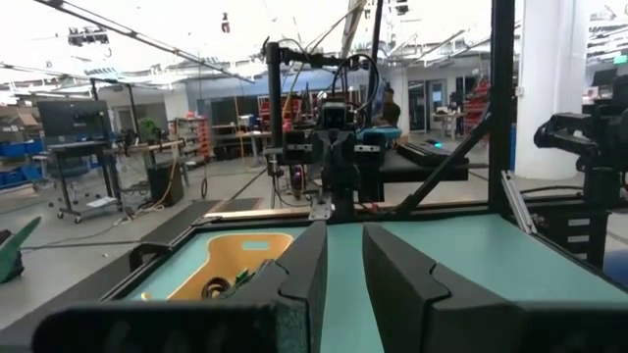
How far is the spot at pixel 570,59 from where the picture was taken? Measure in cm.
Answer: Roughly 272.3 centimetres
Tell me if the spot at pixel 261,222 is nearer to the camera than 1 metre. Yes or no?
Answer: Yes
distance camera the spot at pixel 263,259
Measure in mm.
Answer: Roughly 488 millimetres
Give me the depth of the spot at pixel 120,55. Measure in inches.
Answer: Roughly 167.0 inches
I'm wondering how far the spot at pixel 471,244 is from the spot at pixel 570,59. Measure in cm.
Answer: Roughly 315.3 centimetres
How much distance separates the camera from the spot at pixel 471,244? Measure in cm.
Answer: Roughly 52.4 centimetres
